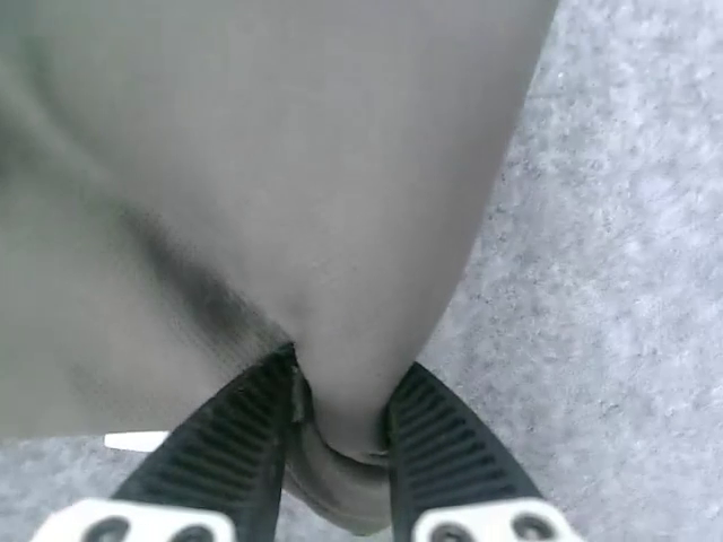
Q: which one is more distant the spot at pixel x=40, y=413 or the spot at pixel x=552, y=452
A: The spot at pixel x=552, y=452
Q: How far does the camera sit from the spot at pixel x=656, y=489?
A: 209 millimeters
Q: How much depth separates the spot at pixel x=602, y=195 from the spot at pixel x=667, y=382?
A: 30 millimeters
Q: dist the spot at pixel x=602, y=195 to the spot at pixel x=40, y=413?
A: 170 millimeters
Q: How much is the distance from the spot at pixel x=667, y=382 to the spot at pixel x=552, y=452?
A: 53 millimeters
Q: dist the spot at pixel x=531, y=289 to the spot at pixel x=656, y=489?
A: 115 millimeters
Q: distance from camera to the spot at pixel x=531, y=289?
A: 164 millimeters
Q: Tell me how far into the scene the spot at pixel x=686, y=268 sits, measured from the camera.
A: 183 millimeters
